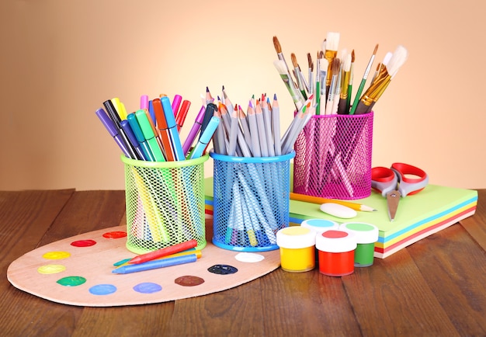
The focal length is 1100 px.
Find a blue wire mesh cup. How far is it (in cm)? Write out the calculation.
Pixel: (250, 201)
Edges: (241, 251), (258, 157)
Size in pixels = √((258 - 241)² + (251 - 157)²) = 96 px
Physical size ≈ 10.5 cm
Distance = focal length × physical size / size in pixels = 1100 × 10.5 / 96 = 120.3 cm
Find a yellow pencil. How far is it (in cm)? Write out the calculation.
Pixel: (330, 200)
Edges: (290, 195), (376, 210)
Size in pixels = √((376 - 290)² + (210 - 195)²) = 87 px
Physical size ≈ 10.3 cm
Distance = focal length × physical size / size in pixels = 1100 × 10.3 / 87 = 130.2 cm
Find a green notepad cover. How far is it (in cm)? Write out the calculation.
Pixel: (405, 221)
Edges: (207, 205), (470, 214)
Size in pixels = √((470 - 207)² + (214 - 205)²) = 263 px
Physical size ≈ 30.6 cm
Distance = focal length × physical size / size in pixels = 1100 × 30.6 / 263 = 128.0 cm
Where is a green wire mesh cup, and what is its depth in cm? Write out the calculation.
Pixel: (164, 203)
Edges: (155, 249), (172, 161)
Size in pixels = √((172 - 155)² + (249 - 161)²) = 90 px
Physical size ≈ 9.6 cm
Distance = focal length × physical size / size in pixels = 1100 × 9.6 / 90 = 117.3 cm
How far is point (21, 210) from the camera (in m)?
1.367
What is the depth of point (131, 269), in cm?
113.2
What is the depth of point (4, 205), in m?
1.390
